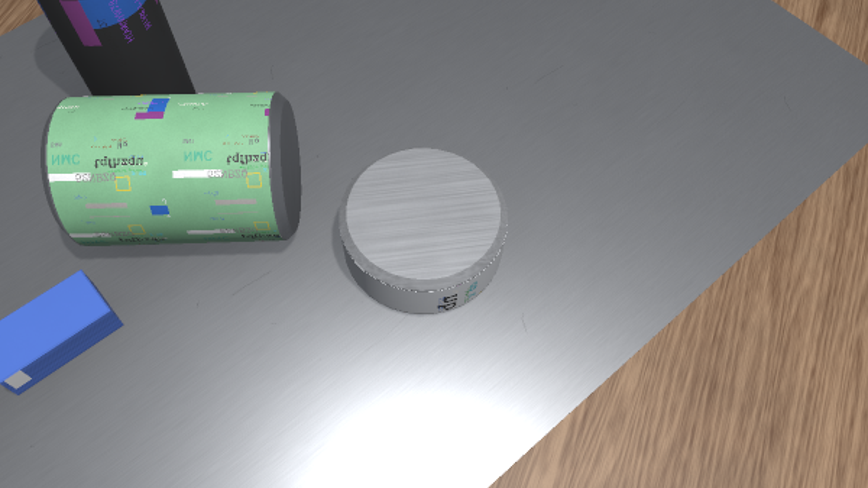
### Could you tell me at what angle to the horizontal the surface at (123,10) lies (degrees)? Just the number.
90

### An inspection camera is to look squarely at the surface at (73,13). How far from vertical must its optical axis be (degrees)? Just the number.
90

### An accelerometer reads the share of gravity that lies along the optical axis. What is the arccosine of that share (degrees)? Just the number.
30

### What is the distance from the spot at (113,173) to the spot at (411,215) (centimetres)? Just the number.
14.0

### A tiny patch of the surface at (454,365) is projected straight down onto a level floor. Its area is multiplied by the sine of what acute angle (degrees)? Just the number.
90

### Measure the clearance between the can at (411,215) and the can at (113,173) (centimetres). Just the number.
2.4

